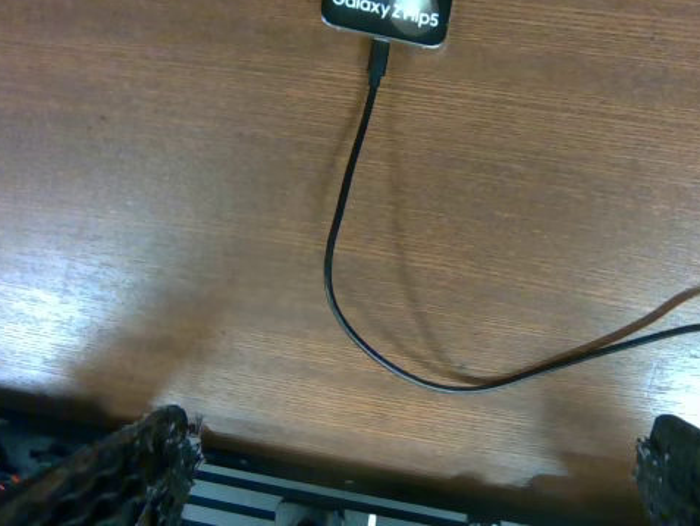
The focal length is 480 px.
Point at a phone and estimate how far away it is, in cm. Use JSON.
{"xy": [408, 19], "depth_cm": 27.1}
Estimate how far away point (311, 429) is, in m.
0.33
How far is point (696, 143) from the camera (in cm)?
27.0
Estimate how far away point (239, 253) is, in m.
0.31
